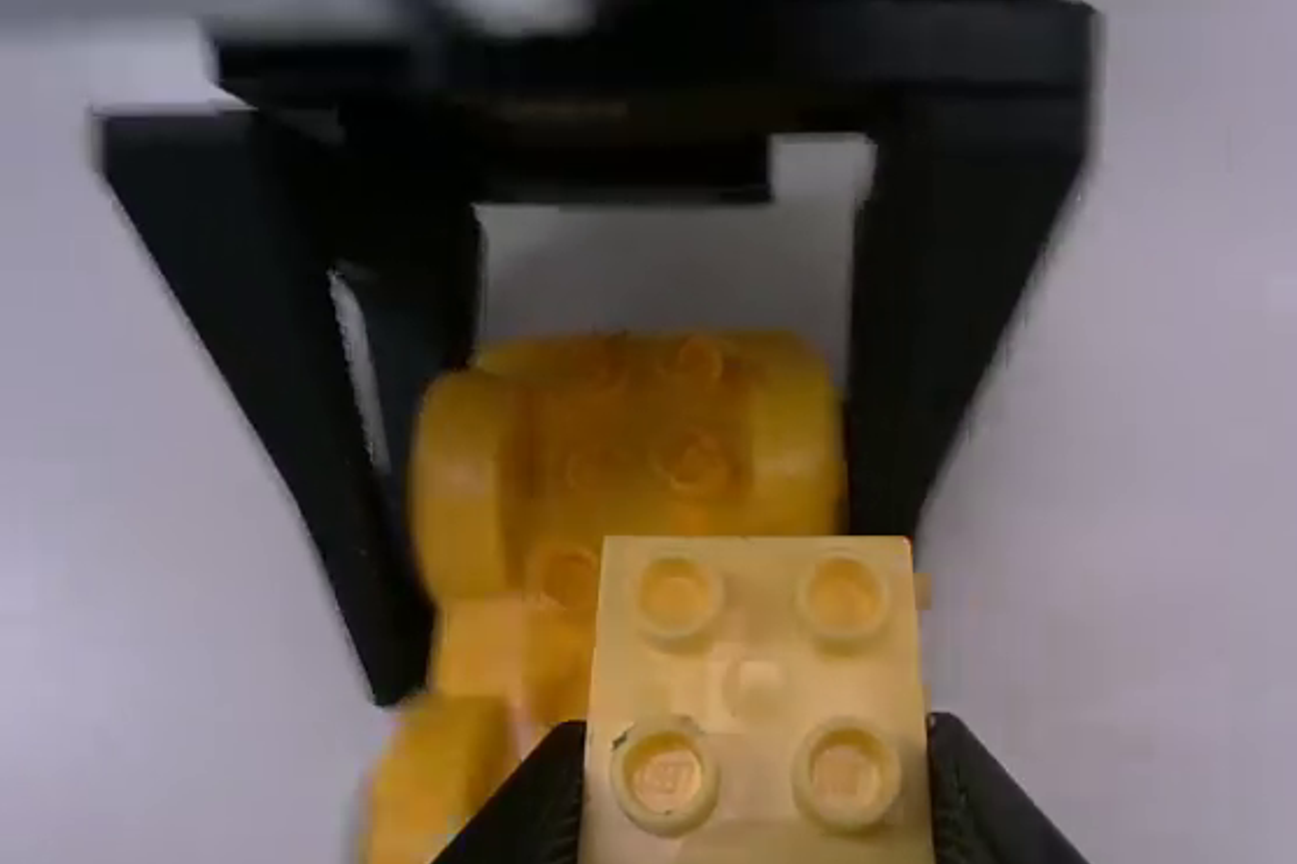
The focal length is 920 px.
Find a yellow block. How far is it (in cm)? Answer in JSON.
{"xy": [757, 809], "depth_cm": 8.1}
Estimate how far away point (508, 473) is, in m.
0.12
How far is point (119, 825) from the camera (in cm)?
12.8
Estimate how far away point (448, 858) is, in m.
0.07
